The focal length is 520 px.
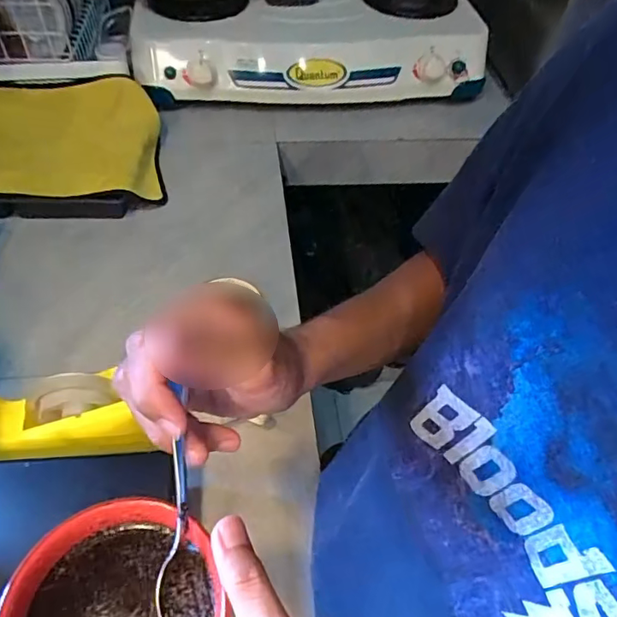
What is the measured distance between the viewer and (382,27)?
3.495 ft

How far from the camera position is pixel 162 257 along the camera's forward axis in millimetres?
799

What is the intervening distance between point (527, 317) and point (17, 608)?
0.853ft

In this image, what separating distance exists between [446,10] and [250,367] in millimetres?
1200

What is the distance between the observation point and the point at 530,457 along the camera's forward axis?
0.25 metres

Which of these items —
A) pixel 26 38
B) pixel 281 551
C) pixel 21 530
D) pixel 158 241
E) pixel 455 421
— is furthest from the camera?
pixel 26 38

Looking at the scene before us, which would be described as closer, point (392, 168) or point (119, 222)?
point (119, 222)

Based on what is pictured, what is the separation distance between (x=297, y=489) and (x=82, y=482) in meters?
0.22

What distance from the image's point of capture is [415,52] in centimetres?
105.3

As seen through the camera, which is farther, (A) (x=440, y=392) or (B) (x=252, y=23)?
(B) (x=252, y=23)

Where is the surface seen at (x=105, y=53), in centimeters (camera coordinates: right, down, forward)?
(-38.4, -48.2, 98.5)

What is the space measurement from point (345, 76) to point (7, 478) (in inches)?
35.69

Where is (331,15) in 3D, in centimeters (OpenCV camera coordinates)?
(4.7, -60.4, 109.2)

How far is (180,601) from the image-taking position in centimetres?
22.5

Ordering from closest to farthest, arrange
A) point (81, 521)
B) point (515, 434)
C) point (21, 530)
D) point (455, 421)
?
1. point (81, 521)
2. point (515, 434)
3. point (455, 421)
4. point (21, 530)

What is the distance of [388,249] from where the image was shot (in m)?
1.25

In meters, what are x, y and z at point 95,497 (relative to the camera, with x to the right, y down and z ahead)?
(-0.196, 0.174, 0.468)

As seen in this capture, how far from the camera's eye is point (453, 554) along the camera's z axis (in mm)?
305

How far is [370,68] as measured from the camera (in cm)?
104.0

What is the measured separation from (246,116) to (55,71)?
1.167 feet

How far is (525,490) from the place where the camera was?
0.840ft

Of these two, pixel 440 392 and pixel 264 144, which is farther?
pixel 264 144

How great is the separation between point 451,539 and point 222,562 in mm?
150
